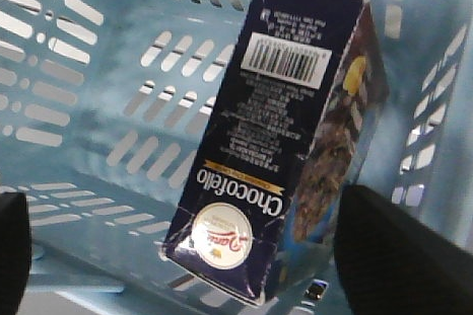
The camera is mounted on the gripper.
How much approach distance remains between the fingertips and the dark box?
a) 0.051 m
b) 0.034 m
a) 0.051 m
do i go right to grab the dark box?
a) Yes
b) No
a) Yes
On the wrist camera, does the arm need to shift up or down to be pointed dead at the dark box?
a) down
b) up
a) down
